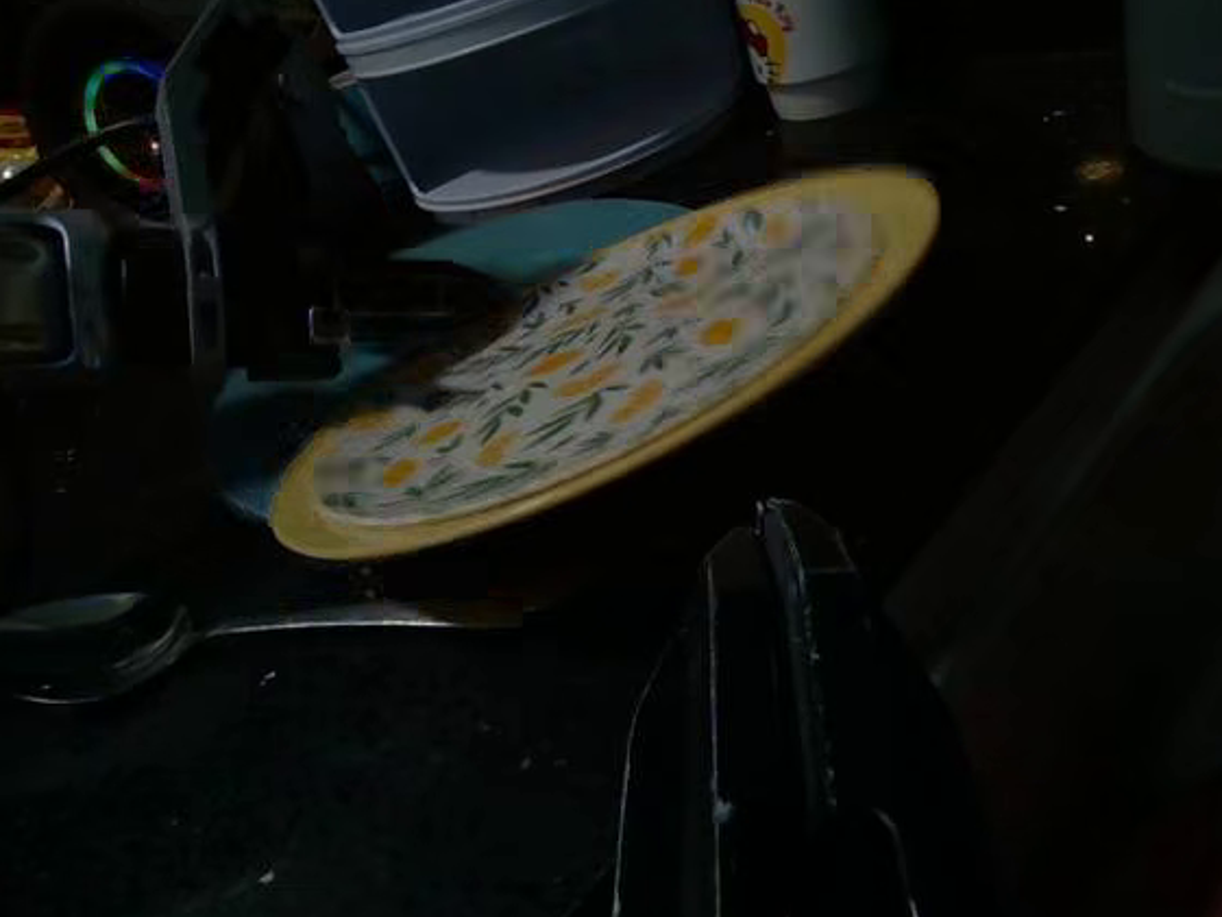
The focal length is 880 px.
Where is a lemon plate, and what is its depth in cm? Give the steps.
Position in the image: (621, 360)
Edge pixels: (284, 543), (934, 188)
Size in the image = sqrt((934 - 284)**2 + (543 - 188)**2) = 741 px
True size ~ 21.1 cm
Distance = focal length * true size / size in the image = 880 * 21.1 / 741 = 25.1 cm
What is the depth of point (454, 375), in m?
0.309
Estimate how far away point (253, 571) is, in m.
0.264
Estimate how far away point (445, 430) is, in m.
0.276
